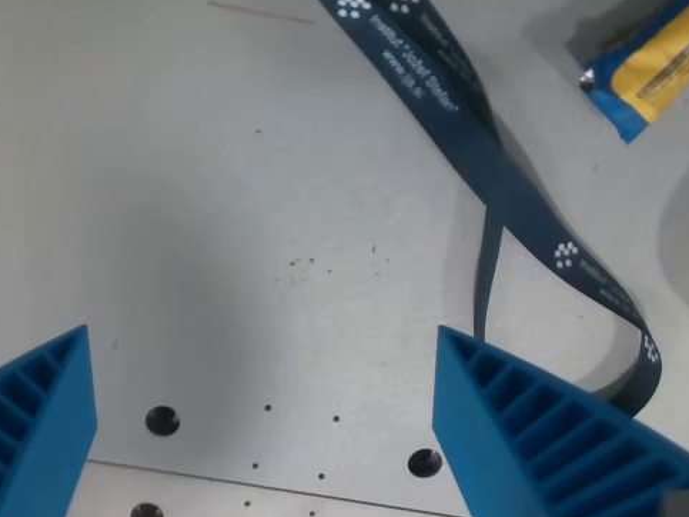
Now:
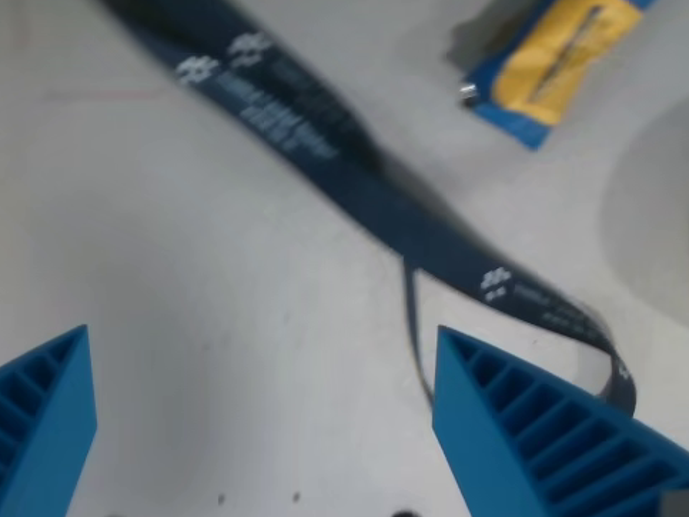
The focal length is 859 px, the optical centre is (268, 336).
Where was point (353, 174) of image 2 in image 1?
[467, 130]
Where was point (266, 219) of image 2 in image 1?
[375, 157]
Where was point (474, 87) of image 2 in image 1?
[591, 75]
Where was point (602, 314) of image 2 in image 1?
[642, 303]
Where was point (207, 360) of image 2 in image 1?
[289, 277]
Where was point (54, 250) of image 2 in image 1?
[179, 147]
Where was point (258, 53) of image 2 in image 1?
[407, 4]
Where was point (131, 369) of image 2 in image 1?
[219, 271]
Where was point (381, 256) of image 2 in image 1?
[467, 211]
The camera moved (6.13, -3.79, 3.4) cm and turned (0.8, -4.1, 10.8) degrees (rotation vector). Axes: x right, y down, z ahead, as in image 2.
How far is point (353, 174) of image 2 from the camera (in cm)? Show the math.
Same point in image 1: (467, 130)
Lens distortion: small
Corrected for the turn = (467, 130) rotated by (-0.8, 4.1, -10.8) degrees = (490, 99)
Shift in x = 490 − 353 = 137 px
Pixels from centre = 490 − 268 = 222 px
Depth = (focal length × move right − pixels from centre × move ahead) ÷ shift = (859 × 6.13 − 222 × 3.4) ÷ 137 = (5265.67 − 754.8) ÷ 137 = 4510.87 ÷ 137 = 32.9 cm
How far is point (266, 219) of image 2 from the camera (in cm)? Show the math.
Same point in image 1: (375, 157)
Lens distortion: small
Corrected for the turn = (375, 157) rotated by (-0.8, 4.1, -10.8) degrees = (403, 145)
Shift in x = 403 − 266 = 137 px
Pixels from centre = 403 − 268 = 135 px
Depth = (focal length × move right − pixels from centre × move ahead) ÷ shift = (859 × 6.13 − 135 × 3.4) ÷ 137 = (5265.67 − 459) ÷ 137 = 4806.67 ÷ 137 = 35.1 cm
